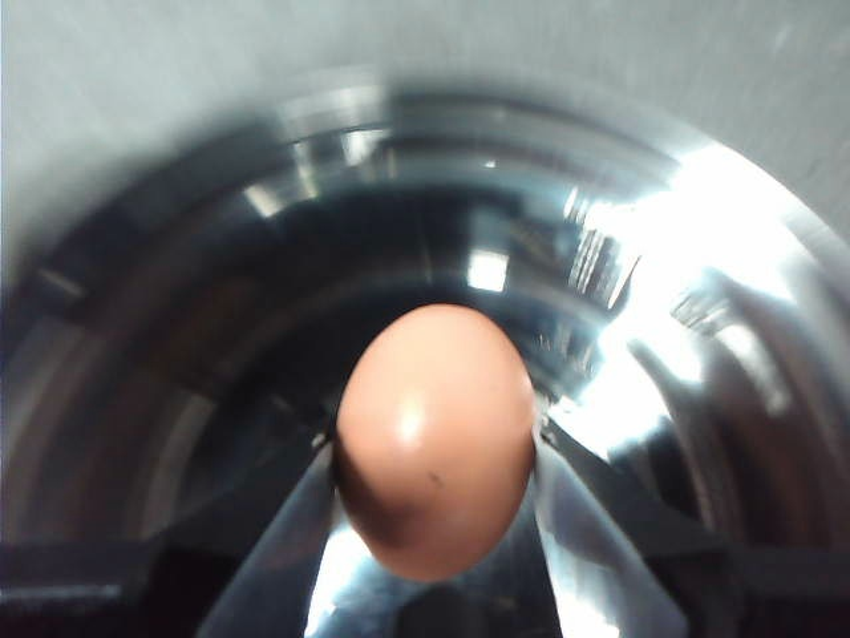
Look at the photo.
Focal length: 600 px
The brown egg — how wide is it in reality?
Around 0.038 m
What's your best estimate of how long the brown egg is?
Around 0.054 m
